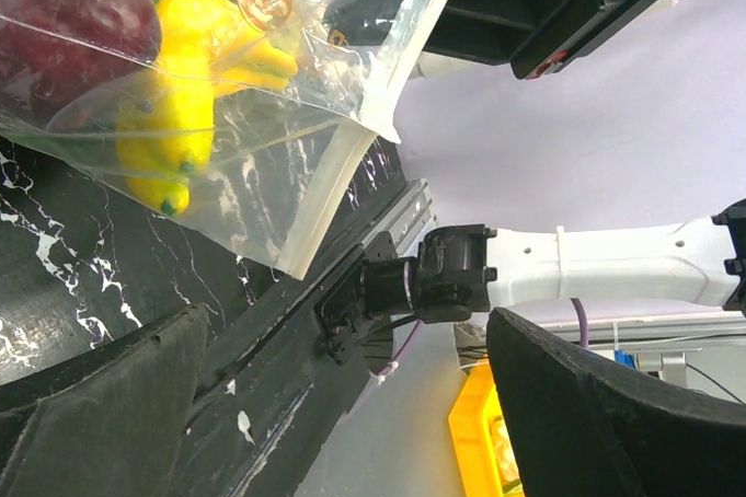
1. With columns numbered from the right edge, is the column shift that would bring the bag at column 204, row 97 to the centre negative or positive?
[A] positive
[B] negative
B
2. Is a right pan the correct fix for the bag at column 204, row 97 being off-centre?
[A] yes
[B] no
B
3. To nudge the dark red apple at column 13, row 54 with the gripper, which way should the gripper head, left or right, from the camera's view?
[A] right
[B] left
B
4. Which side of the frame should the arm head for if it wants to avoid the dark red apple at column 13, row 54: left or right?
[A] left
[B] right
B
